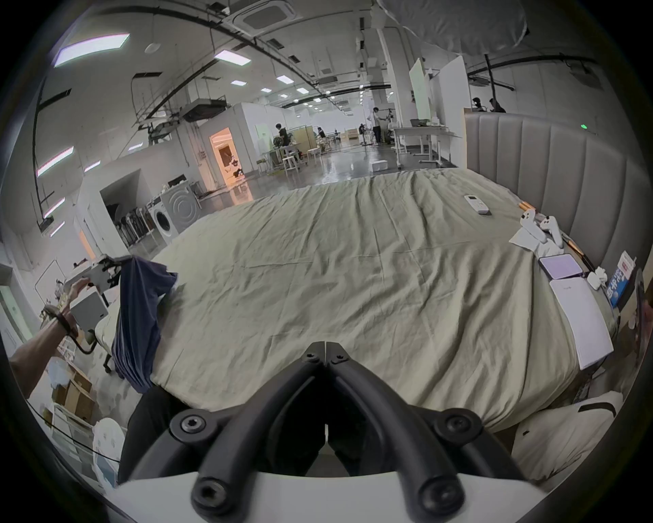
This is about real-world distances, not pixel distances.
The estimated distance from pixel column 257, row 239 to pixel column 258, row 347 is forty-three centimetres.
The camera sees pixel column 257, row 239 at a depth of sixty-five centimetres.
Pixel column 258, row 347 lies at roughly thirty centimetres from the camera.
A string stretched from pixel column 285, row 270 to pixel column 298, row 312 would measure fourteen centimetres.
Seen from the camera, pixel column 230, row 166 lies at a depth of six hundred fifty-three centimetres.
Measured from the camera, pixel column 285, row 270 is forty-seven centimetres away.
From the viewpoint of this photo, pixel column 159, row 250 is two hundred sixty-eight centimetres away.
Measured from the camera, pixel column 272, row 121 is six hundred thirty-one centimetres away.
